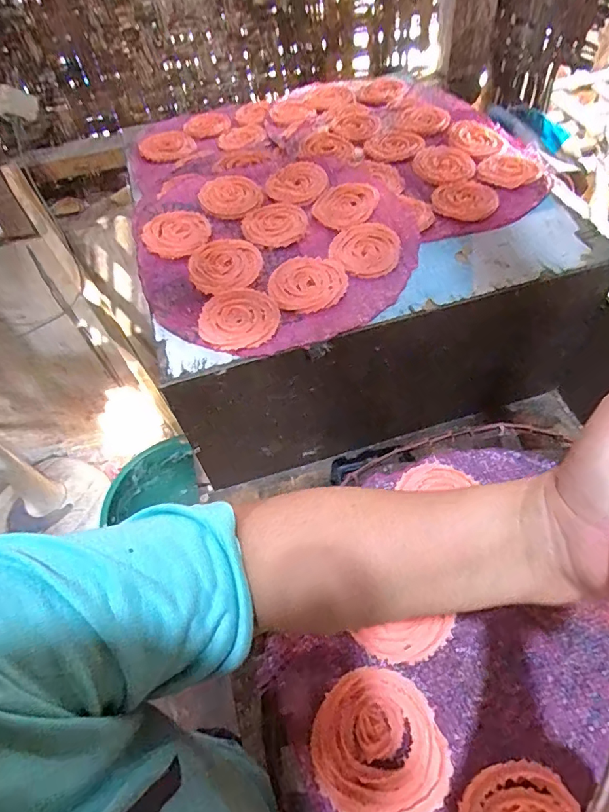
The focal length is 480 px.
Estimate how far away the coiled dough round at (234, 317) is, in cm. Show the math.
Edge pixels: (198, 320), (280, 320)
Physical size ≈ 8.8 cm
Size in pixels = 280 − 198 = 82 px
Distance from the camera = focal length × physical size / size in pixels = 480 × 8.8 / 82 = 51.5 cm
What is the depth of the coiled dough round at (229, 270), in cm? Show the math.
Edge pixels: (187, 266), (263, 266)
Physical size ≈ 8.8 cm
Size in pixels = 263 − 187 = 76 px
Distance from the camera = focal length × physical size / size in pixels = 480 × 8.8 / 76 = 55.6 cm
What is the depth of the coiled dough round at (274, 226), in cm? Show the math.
Edge pixels: (240, 225), (308, 225)
Physical size ≈ 8.5 cm
Size in pixels = 308 − 240 = 68 px
Distance from the camera = focal length × physical size / size in pixels = 480 × 8.5 / 68 = 60.0 cm
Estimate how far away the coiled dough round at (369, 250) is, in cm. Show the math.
Edge pixels: (328, 250), (401, 250)
Physical size ≈ 8.5 cm
Size in pixels = 401 − 328 = 73 px
Distance from the camera = focal length × physical size / size in pixels = 480 × 8.5 / 73 = 55.9 cm
